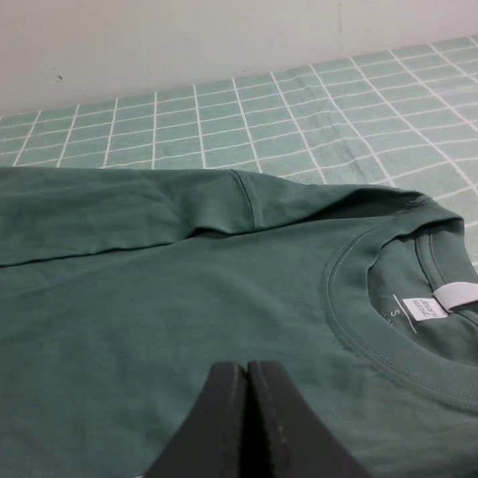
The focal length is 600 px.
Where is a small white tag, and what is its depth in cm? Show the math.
Position in the image: (425, 307)
Endpoints: (408, 309), (444, 309)
Apparent size = 444 - 408 = 36 px
Real size ≈ 2.0 cm
Depth = focal length * real size / apparent size = 600 * 2.0 / 36 = 33.3 cm
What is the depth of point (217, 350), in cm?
34.5
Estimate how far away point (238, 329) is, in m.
0.357
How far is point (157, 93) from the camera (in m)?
0.743
